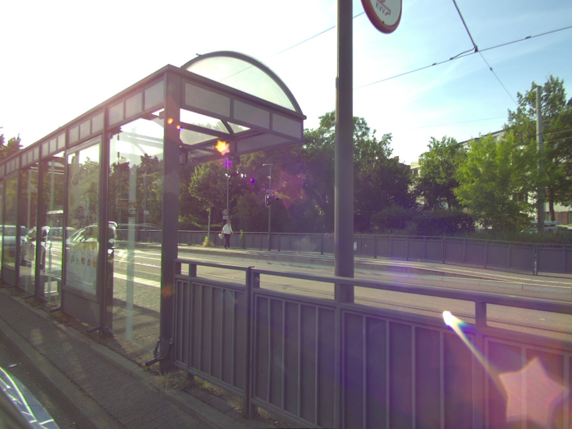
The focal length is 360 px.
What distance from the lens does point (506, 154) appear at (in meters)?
22.4

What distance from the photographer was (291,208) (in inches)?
1375

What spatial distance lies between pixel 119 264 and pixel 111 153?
1263 centimetres

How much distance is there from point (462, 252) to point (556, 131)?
33.6 m

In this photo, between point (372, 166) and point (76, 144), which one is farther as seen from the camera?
point (372, 166)

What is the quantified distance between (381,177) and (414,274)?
76.5ft

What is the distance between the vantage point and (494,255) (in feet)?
38.6

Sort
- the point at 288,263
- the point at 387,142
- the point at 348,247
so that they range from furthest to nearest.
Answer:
the point at 387,142
the point at 348,247
the point at 288,263

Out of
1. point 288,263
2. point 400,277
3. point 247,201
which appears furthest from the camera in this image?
point 247,201

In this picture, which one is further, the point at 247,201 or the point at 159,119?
the point at 247,201

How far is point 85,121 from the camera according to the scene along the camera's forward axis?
4.45 metres

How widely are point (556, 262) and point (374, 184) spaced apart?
21.7m

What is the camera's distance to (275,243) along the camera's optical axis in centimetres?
1897

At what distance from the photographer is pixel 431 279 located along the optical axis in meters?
10.3

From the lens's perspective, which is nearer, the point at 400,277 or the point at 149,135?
the point at 149,135

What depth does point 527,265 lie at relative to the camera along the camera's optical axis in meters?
11.1

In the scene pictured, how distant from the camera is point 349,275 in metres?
11.7

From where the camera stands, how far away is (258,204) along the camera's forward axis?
31.6 meters

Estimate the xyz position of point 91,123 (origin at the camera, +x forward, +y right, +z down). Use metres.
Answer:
(4.32, -2.30, -1.04)

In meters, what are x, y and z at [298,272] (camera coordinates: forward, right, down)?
(12.55, 0.45, 1.98)

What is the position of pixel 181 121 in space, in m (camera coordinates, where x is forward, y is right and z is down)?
(3.24, -0.94, -0.81)

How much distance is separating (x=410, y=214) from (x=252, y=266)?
16.8 meters

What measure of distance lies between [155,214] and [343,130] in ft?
5.62
